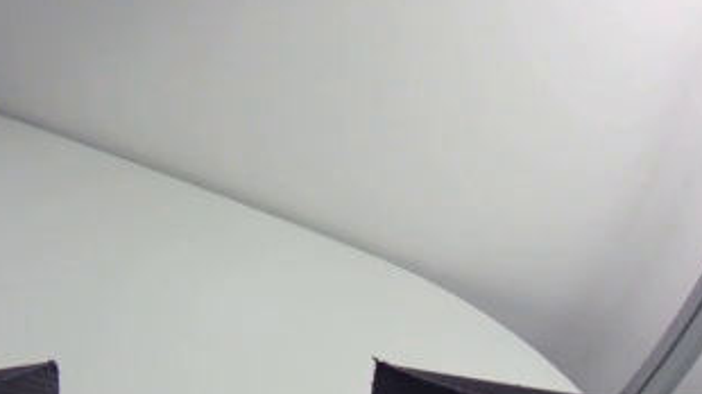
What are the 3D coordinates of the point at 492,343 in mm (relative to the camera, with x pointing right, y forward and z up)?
(217, 725, -207)

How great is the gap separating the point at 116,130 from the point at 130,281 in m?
0.38

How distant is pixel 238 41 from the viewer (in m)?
0.74

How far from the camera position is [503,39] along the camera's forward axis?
721 millimetres

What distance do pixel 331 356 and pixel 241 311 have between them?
0.374 feet

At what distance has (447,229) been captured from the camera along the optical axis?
2.722 ft

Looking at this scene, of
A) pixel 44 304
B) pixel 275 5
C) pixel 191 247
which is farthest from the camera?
pixel 275 5

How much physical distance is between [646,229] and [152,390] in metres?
0.82

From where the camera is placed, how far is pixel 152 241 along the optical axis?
24.19 inches

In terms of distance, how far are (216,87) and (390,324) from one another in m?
0.44

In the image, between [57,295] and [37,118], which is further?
[37,118]

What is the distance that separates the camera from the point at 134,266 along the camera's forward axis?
21.77 inches

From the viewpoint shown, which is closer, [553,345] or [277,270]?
[277,270]

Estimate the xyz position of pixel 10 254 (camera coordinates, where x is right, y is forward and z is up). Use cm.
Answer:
(-36.8, 47.2, -5.9)

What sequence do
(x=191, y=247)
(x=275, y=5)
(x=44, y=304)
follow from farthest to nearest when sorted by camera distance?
(x=275, y=5) → (x=191, y=247) → (x=44, y=304)

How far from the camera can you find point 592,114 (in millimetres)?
749

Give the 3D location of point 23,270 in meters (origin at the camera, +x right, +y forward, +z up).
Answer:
(-0.340, 0.459, -0.074)

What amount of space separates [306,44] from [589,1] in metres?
0.45

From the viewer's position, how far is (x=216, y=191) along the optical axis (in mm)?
829

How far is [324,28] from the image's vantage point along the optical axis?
730mm

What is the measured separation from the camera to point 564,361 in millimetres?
906

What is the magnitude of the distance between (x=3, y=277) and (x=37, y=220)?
0.419ft

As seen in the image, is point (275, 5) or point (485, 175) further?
point (485, 175)
